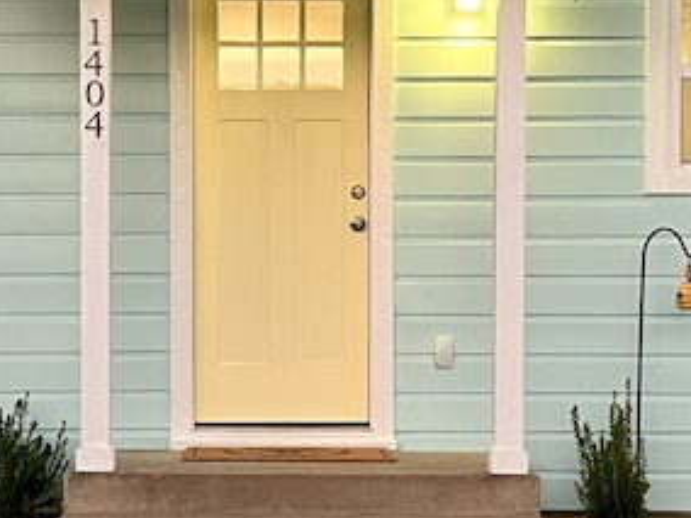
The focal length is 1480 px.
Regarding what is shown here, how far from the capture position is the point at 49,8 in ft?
20.7

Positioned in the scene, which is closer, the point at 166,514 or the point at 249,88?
the point at 166,514

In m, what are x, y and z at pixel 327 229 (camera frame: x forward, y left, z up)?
(6.52, 0.08, 0.13)

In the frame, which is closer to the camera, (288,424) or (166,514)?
(166,514)

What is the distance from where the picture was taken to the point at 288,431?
644 centimetres

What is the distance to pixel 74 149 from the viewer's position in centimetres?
632

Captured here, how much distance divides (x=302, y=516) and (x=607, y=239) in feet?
6.26

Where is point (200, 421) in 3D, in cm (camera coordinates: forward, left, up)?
(643, 63, -71)

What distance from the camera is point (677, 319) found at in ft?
21.0

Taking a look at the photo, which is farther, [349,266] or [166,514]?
[349,266]

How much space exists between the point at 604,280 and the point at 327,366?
1.25 metres

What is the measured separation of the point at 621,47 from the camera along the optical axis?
6414mm

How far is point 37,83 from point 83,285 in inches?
45.5

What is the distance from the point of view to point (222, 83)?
6.50 m

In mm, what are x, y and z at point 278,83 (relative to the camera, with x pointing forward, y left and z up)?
(6533, 296, 768)

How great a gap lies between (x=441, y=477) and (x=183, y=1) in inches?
92.3

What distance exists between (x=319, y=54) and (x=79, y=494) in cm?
226

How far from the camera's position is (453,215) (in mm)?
6433

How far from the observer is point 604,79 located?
6416 mm

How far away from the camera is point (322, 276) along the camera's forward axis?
21.4ft

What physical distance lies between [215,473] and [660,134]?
2407mm
